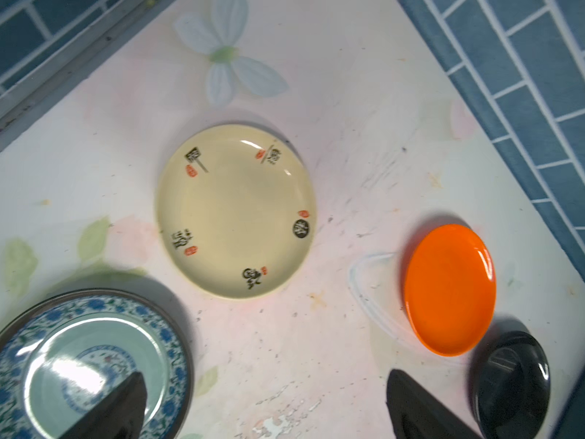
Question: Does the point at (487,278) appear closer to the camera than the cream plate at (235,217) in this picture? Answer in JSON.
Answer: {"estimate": false}

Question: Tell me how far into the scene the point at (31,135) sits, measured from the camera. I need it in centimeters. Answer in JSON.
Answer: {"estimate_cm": 18.4}

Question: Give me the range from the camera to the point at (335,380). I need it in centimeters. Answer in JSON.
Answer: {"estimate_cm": 27.3}

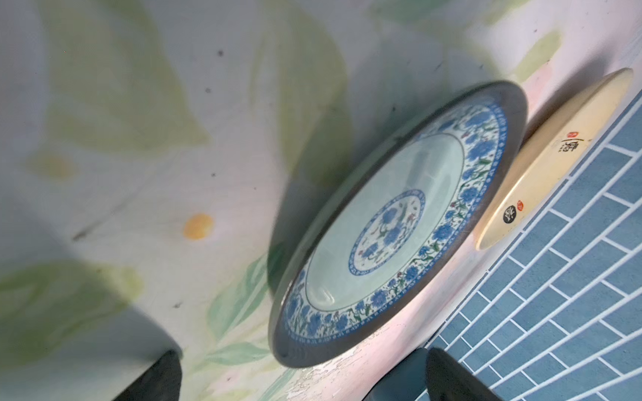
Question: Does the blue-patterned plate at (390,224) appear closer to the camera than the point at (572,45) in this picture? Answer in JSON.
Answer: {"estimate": true}

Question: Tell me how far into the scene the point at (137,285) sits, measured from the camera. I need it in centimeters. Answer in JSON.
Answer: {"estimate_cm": 6.5}

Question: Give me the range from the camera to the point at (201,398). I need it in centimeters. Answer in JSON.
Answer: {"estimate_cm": 12.3}

